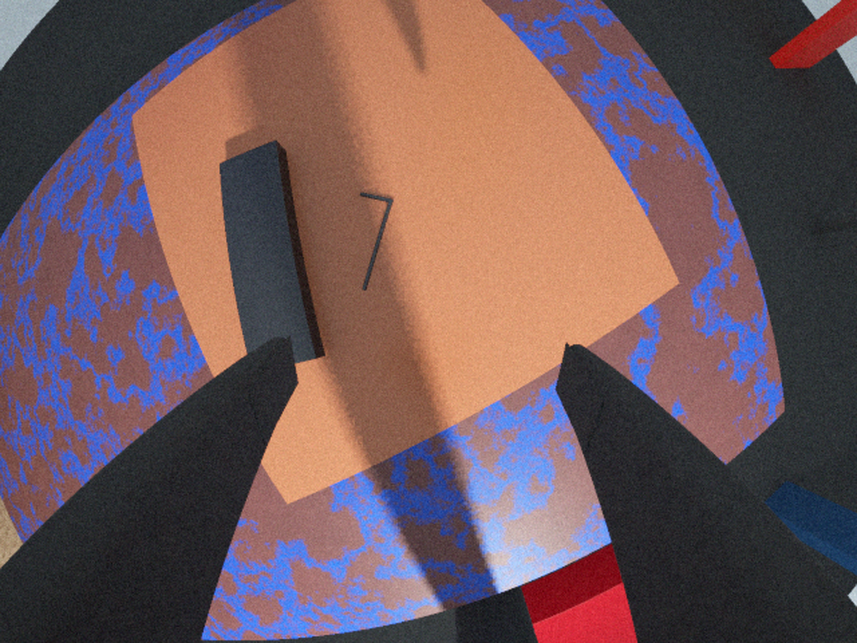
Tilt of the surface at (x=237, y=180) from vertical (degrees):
90°
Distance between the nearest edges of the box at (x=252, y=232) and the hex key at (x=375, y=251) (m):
0.038 m
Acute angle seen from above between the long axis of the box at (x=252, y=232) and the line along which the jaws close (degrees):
75°
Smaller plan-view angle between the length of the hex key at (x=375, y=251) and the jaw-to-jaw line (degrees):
76°
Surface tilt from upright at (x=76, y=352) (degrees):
90°
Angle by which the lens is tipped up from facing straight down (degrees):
1°
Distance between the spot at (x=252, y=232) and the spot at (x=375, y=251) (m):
0.091 m
